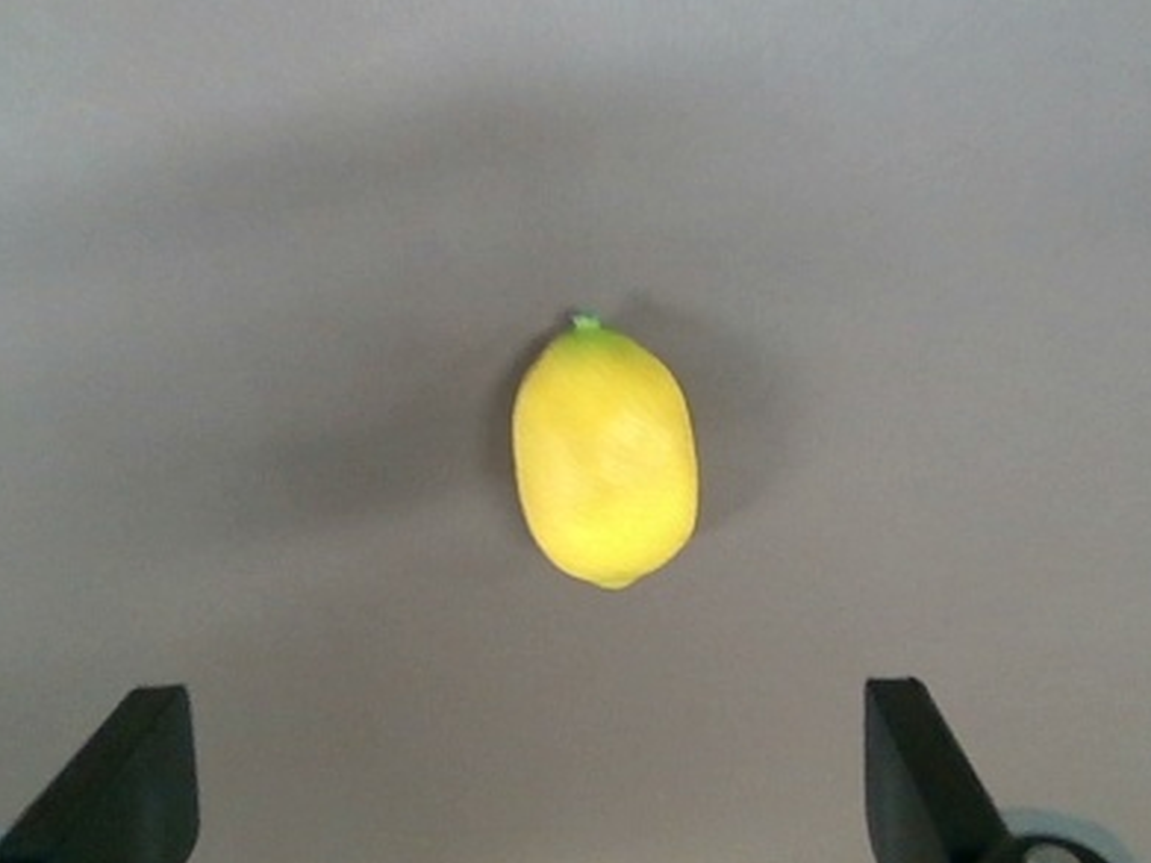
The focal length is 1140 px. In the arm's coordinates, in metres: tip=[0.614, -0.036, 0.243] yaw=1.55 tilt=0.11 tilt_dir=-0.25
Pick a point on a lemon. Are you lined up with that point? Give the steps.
Lemon: pixel (604, 422)
Where the gripper would land: (587, 298)
Gap right in the picture ≈ 0.007 m
Gap up in the picture ≈ -0.028 m
Picture right, in the arm's axes = (cos(yaw), sin(yaw)) = (cos(1.55), sin(1.55)) = (0.021, 1.000)
Picture up, in the arm's axes = (-sin(yaw), cos(yaw)) = (-1.000, 0.021)
Move = gap right × picture right + gap up × picture up = 0.007 × (0.021, 1.000) + (-0.028) × (-1.000, 0.021) = (0.028, 0.006) m
Target = tip + move = (0.614, -0.036) + (0.028, 0.006) = (0.642, -0.030) m
Length of the move = √(0.028² + 0.006²) = 0.029 m
Lined up (within 0.02 m)? 0.029 ≥ 0.02, so no
